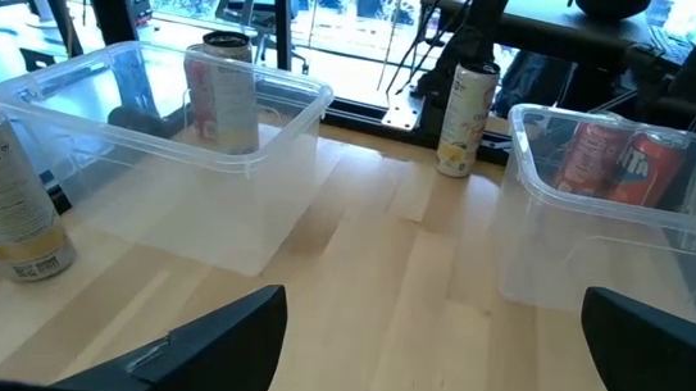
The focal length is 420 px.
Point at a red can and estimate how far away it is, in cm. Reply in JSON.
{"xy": [650, 162], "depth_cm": 51.4}
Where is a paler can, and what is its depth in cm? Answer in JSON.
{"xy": [219, 83], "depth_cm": 49.0}
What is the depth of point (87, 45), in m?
2.679
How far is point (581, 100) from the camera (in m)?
1.028
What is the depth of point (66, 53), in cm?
265.3
